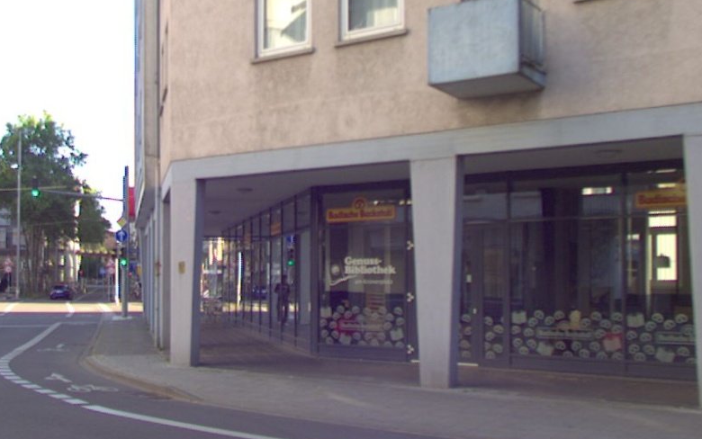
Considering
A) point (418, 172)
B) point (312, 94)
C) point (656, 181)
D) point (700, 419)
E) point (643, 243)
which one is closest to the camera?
point (700, 419)

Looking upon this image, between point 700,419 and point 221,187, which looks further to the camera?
point 221,187

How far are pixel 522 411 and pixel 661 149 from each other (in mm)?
4975

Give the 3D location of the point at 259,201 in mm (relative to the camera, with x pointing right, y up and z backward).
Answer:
(-2221, 409, -21507)

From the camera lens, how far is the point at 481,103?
13.5 metres

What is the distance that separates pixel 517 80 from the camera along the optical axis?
12.7m

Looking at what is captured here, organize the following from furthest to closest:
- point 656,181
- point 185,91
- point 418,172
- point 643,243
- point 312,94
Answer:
point 643,243 > point 656,181 > point 185,91 > point 312,94 > point 418,172

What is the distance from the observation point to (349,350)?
17.8 meters

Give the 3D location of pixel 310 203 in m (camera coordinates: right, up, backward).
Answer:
(-1.05, 0.37, -22.17)

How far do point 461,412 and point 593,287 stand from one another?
28.0 ft

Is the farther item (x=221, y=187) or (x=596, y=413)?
(x=221, y=187)

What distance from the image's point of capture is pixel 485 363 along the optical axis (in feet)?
53.7

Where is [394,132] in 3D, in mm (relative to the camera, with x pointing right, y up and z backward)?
(626, 1293, -14090)

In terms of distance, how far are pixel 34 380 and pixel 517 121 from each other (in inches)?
355

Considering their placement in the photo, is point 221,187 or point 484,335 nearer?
point 484,335

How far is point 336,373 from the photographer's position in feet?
50.3

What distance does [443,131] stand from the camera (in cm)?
1373

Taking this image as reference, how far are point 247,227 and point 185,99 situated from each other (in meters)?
14.7

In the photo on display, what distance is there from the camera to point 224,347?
21.6 meters

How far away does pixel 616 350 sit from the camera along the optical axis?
50.3 feet

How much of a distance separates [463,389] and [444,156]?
131 inches

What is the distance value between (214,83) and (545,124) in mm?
6024

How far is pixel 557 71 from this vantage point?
12881 millimetres
